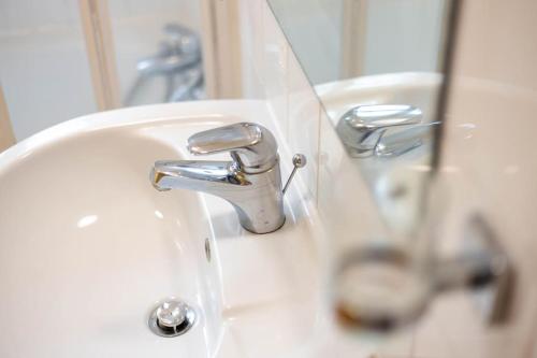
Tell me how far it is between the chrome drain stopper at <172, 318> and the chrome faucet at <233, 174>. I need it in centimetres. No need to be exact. 19
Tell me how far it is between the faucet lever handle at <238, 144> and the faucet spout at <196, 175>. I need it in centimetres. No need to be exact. 7
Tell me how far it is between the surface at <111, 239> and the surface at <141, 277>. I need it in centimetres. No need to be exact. 9
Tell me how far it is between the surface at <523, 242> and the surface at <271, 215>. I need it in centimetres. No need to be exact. 45
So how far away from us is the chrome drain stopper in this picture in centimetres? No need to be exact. 113
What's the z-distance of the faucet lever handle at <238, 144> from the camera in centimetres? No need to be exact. 106
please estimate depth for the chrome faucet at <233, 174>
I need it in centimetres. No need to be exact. 109
